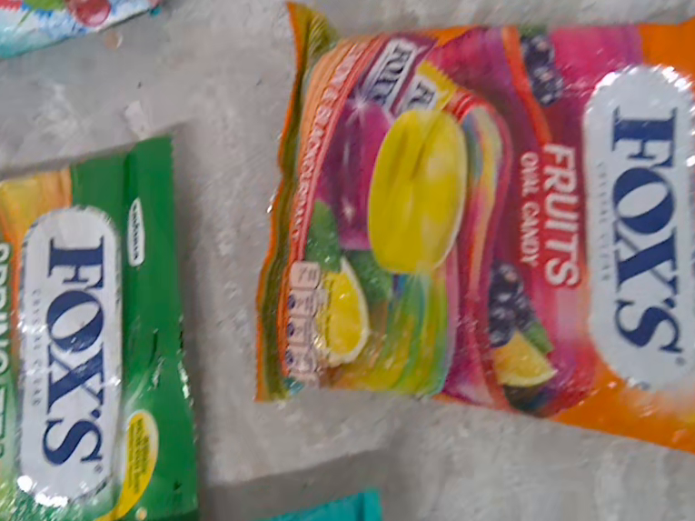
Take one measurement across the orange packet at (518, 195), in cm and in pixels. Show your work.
True size ≈ 12.2 cm
Opposite edges: (515, 411), (521, 29)
Apparent size = √((521 - 515)² + (411 - 29)²) = 382 px
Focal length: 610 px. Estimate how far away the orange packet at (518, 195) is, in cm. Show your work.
Distance from the camera = focal length · true size / apparent size = 610 · 12.2 / 382 = 19.5 cm
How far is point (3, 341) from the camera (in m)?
0.220
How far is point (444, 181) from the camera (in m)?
0.203
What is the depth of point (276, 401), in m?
0.225
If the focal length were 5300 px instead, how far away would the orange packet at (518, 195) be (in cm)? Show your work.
Distance from the camera = focal length · true size / apparent size = 5300 · 12.2 / 382 = 169.3 cm
